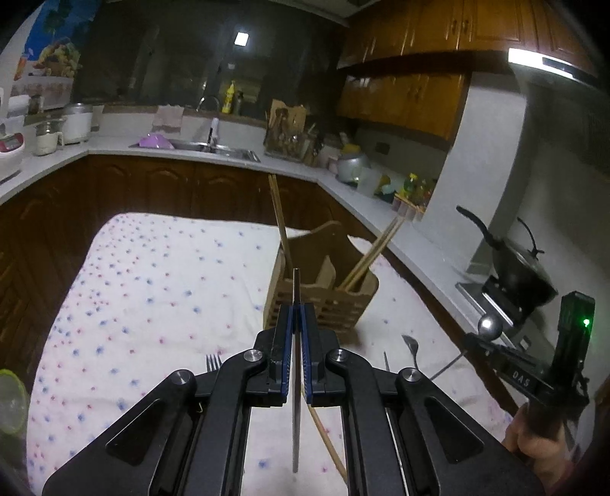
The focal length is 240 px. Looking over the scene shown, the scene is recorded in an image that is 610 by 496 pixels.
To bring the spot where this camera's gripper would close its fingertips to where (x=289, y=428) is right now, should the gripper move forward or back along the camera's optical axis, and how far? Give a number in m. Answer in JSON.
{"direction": "forward", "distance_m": 0.099}

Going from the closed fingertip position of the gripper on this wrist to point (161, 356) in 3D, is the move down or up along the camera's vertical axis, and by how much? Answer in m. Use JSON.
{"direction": "down", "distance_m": 0.108}

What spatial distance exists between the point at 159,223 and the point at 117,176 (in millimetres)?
885

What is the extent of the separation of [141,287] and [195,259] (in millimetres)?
138

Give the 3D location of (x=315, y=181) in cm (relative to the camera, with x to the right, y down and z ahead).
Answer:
(13.0, -41.3, 137.0)

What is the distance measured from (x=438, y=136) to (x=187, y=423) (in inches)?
47.37

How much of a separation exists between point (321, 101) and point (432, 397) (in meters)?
2.13

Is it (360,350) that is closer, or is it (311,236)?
(311,236)

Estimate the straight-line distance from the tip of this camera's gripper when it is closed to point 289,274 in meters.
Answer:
0.21

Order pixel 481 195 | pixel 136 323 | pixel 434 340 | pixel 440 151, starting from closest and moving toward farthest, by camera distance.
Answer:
pixel 136 323, pixel 434 340, pixel 481 195, pixel 440 151

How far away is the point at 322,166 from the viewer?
6.019 feet

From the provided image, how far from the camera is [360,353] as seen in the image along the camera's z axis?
1.214 feet

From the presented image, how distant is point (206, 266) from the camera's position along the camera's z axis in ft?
1.50

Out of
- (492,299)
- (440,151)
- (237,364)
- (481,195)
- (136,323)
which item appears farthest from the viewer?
(440,151)

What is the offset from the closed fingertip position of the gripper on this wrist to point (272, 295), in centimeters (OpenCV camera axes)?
(-2.9, 2.7, 18.9)

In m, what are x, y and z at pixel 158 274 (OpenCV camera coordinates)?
(-0.252, 0.045, 0.387)

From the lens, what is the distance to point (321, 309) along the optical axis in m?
0.33

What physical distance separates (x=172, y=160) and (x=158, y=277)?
970 mm

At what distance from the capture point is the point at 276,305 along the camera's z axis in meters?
0.32

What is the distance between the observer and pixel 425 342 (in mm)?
426

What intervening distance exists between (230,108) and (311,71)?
781 millimetres

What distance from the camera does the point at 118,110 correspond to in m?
1.18

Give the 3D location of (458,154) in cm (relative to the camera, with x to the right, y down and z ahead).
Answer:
(72.1, -42.1, 78.5)

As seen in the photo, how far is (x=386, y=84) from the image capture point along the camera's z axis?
1143 mm

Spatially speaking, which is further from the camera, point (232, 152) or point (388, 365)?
point (232, 152)

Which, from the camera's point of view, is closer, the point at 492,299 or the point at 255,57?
the point at 492,299

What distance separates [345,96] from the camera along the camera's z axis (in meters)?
1.60
